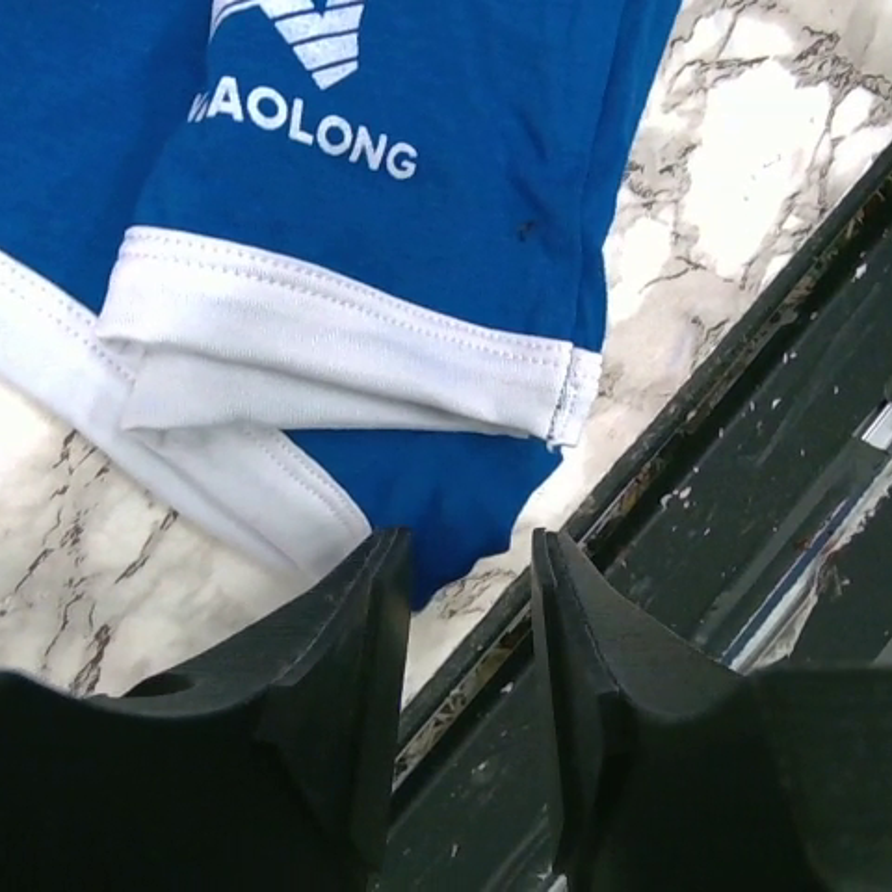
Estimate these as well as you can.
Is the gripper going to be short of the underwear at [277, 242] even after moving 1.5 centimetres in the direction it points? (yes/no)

yes

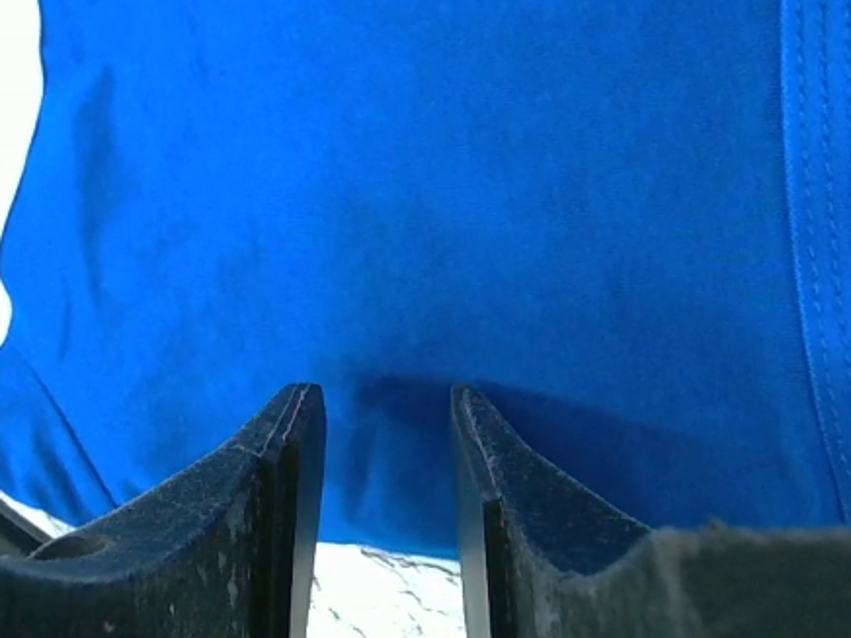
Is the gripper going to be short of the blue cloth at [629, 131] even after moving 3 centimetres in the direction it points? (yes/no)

no

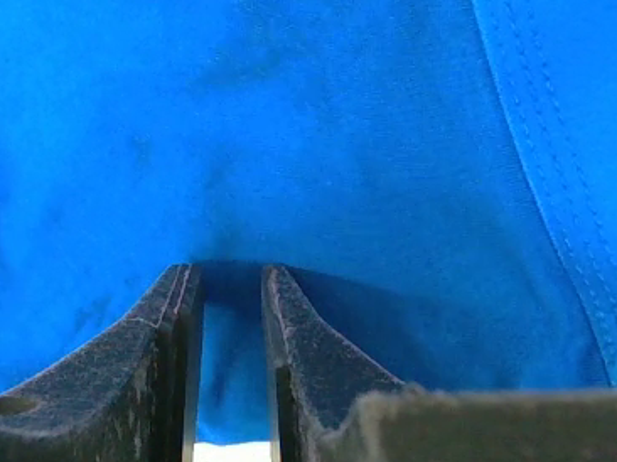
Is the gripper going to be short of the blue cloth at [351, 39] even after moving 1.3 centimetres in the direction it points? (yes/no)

yes

